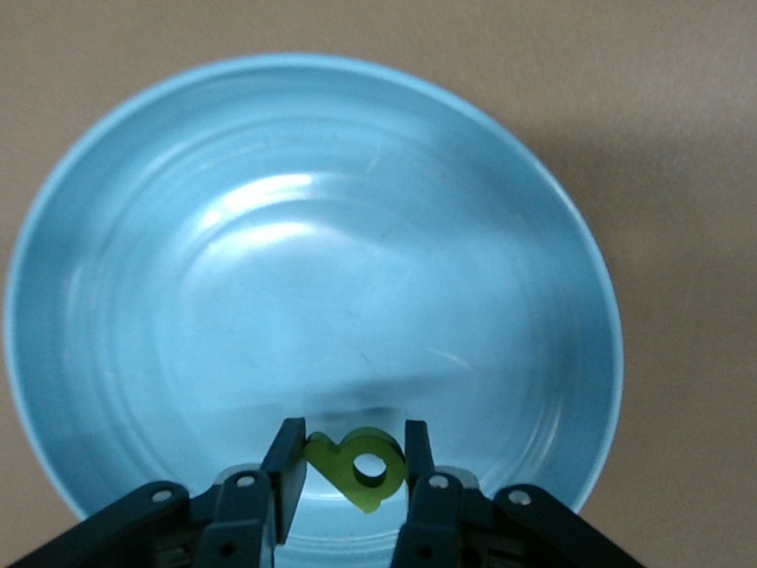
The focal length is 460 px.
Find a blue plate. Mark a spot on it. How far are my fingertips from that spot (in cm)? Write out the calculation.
Where the fingertips would meet: pixel (353, 462), depth ≈ 16.4 cm
Blue plate: pixel (311, 237), depth ≈ 15.6 cm
Forward = object depth - fingertip depth = 15.6 - 16.4 = -0.8 cm
Right of the fingertips ≈ -1.4 cm
Down from the fingertips ≈ -8.0 cm
Straight-line distance = √(forward² + right² + down²) = √((-0.8)² + (-1.4)² + (-8.0)²) = 8.2 cm
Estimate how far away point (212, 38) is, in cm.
14.8
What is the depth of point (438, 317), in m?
0.159
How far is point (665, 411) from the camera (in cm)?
16.8
